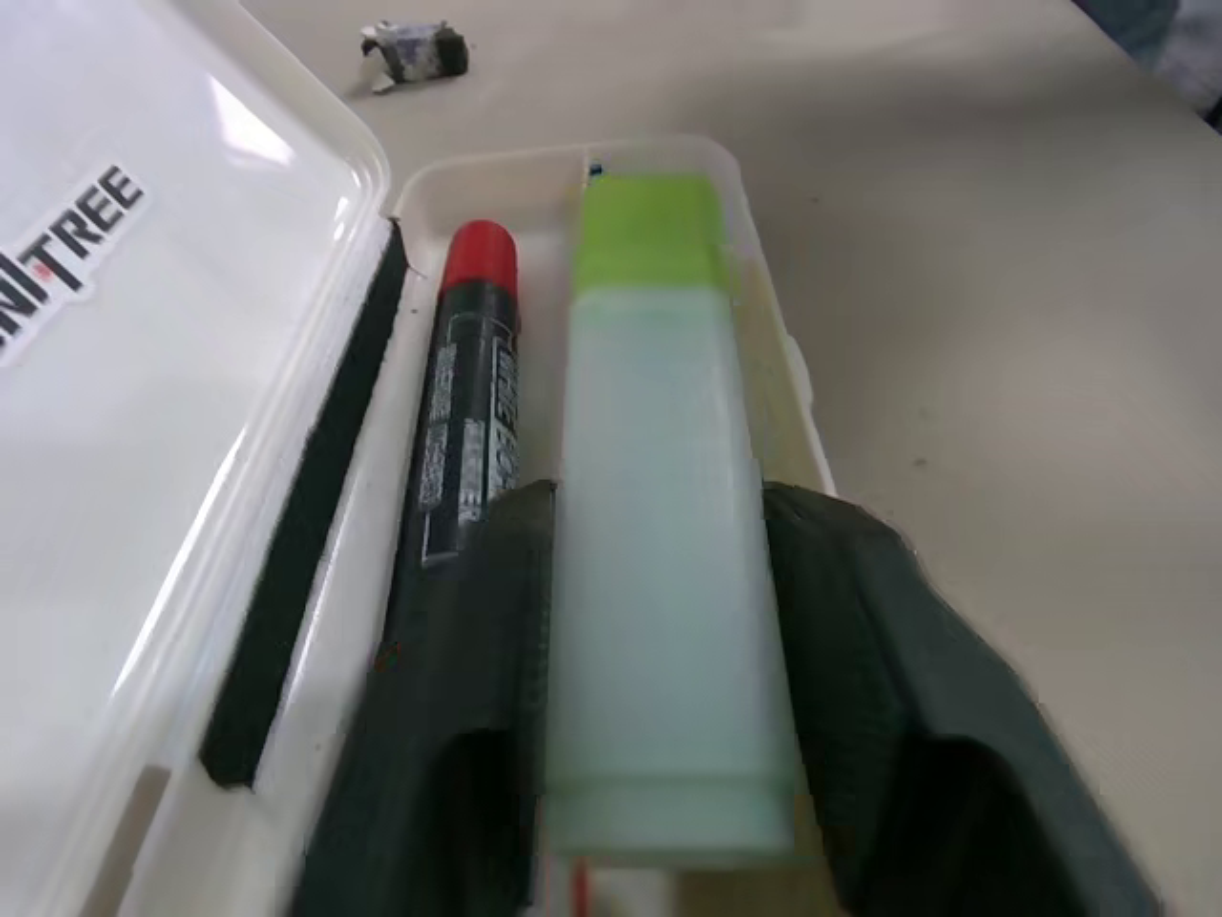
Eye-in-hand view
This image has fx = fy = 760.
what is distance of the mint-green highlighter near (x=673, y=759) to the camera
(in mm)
72 millimetres.
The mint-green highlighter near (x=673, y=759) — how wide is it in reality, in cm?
2.5 centimetres.
